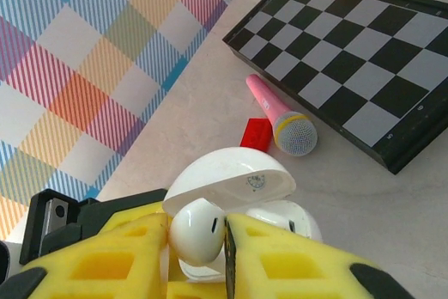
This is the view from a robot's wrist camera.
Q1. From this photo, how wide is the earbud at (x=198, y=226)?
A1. 14 millimetres

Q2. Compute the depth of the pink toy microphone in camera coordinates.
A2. 403 millimetres

